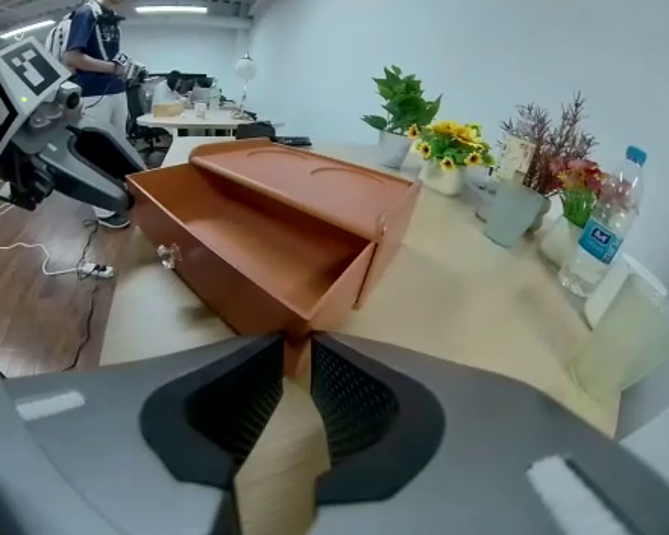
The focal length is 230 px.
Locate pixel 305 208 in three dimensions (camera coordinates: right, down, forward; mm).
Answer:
(-21, -43, 163)

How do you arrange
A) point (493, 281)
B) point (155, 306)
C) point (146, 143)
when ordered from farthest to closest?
point (146, 143) > point (493, 281) > point (155, 306)

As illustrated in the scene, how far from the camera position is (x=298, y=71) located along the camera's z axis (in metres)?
1.685

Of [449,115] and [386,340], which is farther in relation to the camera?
[449,115]

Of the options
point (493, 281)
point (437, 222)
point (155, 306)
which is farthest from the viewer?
point (437, 222)

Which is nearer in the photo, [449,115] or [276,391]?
[276,391]

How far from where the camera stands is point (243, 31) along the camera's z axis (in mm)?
2760

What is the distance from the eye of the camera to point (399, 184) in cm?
23.9

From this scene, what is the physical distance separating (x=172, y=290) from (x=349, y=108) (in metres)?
1.586

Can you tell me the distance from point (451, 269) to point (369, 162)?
0.479 metres

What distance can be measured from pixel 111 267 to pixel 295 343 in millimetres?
1510

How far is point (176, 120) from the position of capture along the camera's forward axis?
88.1 centimetres

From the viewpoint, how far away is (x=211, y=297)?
0.142 m

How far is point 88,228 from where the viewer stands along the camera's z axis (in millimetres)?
1118

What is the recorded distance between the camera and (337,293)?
133mm

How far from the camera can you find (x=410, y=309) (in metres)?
0.207

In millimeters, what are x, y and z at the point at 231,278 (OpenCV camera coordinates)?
(-57, 7, 120)

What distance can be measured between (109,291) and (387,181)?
1.407m

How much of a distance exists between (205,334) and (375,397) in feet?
0.403

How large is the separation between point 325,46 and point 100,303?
2.319 metres

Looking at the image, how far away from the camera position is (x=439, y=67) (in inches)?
29.06

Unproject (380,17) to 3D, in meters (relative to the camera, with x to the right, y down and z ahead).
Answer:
(0.326, -1.391, 0.834)

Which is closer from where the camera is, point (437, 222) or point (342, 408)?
point (342, 408)
